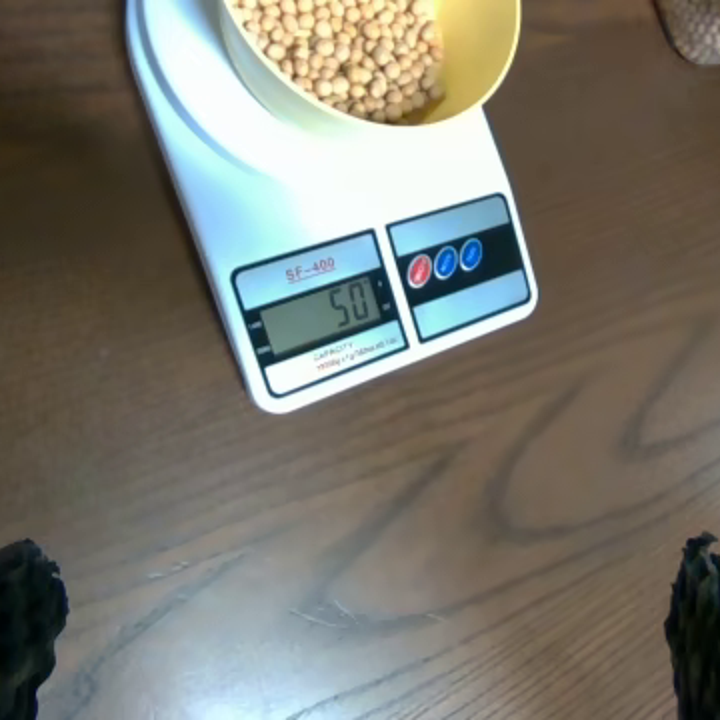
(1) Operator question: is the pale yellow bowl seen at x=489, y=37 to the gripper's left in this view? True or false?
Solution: false
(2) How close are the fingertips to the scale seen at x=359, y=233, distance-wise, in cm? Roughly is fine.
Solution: about 21 centimetres
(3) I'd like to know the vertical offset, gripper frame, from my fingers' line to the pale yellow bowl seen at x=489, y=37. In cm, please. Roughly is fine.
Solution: 7 centimetres up
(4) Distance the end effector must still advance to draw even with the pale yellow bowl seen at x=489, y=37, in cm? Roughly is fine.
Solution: about 22 centimetres
